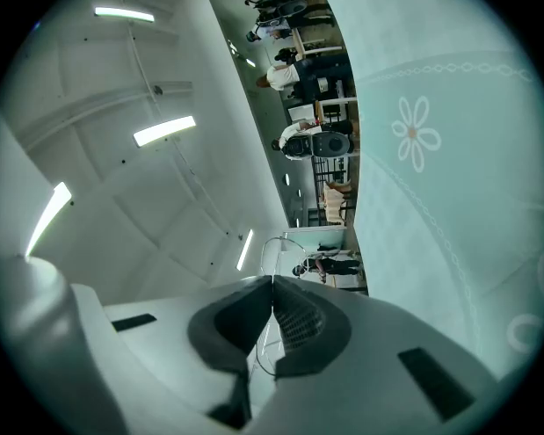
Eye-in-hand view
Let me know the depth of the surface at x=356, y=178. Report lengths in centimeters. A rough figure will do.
Around 244 cm

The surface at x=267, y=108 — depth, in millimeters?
Around 4681 mm

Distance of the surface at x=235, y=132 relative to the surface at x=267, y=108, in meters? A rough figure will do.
Around 3.27 m

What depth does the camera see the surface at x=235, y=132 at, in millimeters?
Around 2812 mm

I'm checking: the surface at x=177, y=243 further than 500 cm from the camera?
No

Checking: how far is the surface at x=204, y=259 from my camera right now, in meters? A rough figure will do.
Around 3.03 m

